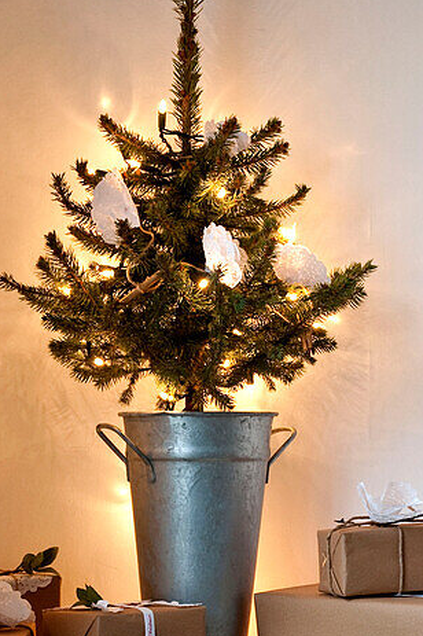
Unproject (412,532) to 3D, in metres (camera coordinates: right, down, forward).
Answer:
(0.29, 0.31, 1.84)

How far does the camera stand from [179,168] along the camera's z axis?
199 centimetres

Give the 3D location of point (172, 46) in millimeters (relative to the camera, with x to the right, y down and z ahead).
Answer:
(-65, -450, 2171)

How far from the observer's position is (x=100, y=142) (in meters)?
2.16

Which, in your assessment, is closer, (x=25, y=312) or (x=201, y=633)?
(x=201, y=633)

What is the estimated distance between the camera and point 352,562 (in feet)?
5.89

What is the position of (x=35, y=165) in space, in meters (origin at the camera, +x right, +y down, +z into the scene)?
(-0.29, -0.25, 2.15)

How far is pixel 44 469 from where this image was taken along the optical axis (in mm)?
2126

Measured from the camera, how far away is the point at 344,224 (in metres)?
2.16

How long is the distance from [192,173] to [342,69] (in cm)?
38

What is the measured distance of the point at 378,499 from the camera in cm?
188

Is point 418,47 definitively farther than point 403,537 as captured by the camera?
Yes

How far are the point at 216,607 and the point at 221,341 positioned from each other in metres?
0.39

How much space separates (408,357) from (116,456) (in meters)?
0.51

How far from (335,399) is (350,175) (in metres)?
0.37

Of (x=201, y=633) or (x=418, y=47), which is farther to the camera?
(x=418, y=47)

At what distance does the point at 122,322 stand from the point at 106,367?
0.08 metres

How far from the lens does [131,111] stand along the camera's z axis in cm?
216

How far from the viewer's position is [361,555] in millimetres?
1802

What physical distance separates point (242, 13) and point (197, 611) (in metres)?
1.00

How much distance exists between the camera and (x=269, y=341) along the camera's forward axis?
6.21ft
